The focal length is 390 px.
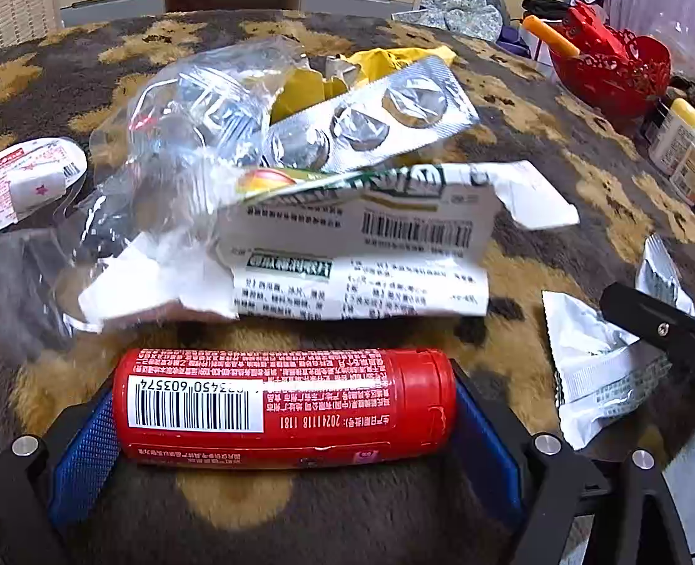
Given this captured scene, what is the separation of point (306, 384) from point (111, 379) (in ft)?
0.180

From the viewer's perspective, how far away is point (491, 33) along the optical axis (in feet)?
3.975

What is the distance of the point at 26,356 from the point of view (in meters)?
0.100

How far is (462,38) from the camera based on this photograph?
45.2 centimetres

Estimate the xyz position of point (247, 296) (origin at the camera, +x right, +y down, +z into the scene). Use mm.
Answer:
(-32, 5, 120)

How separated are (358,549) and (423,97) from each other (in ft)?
0.526

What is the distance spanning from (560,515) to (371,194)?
96 mm

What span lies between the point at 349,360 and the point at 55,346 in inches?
4.00

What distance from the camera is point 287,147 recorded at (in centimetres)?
14.1

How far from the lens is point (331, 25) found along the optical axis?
1.193ft

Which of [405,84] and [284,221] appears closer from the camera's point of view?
[284,221]

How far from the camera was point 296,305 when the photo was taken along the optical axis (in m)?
0.122

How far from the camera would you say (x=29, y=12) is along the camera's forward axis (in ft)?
1.597

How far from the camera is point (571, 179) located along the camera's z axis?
24.7cm

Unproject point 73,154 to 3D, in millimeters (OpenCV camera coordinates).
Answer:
(-127, -60, 140)

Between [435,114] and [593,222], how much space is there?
0.513ft

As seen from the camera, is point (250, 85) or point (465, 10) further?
point (465, 10)

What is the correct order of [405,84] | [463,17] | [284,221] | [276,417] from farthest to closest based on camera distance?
[463,17] > [405,84] > [284,221] > [276,417]

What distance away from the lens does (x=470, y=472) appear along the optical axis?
89 mm

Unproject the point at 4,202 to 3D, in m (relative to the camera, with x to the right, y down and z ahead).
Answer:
(-0.147, -0.033, 0.115)

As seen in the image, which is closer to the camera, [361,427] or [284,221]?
[361,427]

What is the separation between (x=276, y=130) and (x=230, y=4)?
58.51 inches

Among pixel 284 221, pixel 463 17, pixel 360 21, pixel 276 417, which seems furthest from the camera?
pixel 463 17
